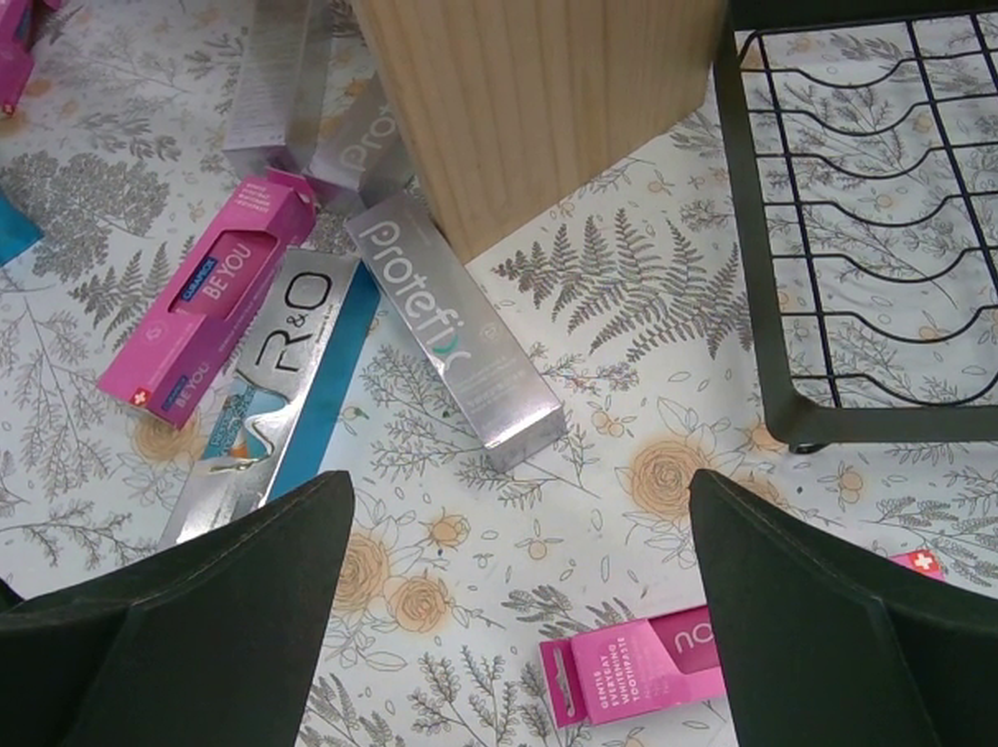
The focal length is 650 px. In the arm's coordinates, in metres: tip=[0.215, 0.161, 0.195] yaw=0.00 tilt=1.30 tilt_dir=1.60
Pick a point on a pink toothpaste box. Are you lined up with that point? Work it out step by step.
Pink toothpaste box: at (631, 667)
Spot straight below the gripper: (568, 596)
Error right in the image ~ 0.027 m
Error up in the image ~ -0.033 m
Image right, in the arm's axes = (cos(yaw), sin(yaw)) = (cos(0.00), sin(0.00)) = (1.000, 0.000)
Image up, in the arm's axes = (-sin(yaw), cos(yaw)) = (0.000, 1.000)
Move = error right * image right + error up * image up = 0.027 * (1.000, 0.000) + (-0.033) * (0.000, 1.000) = (0.027, -0.033) m
Target = tip + move = (0.215, 0.161) + (0.027, -0.033) = (0.242, 0.128) m
Distance to move = sqrt(0.027**2 + (-0.033)**2) = 0.043 m
Lined up (within 0.02 m)? 0.043 >= 0.02, so no
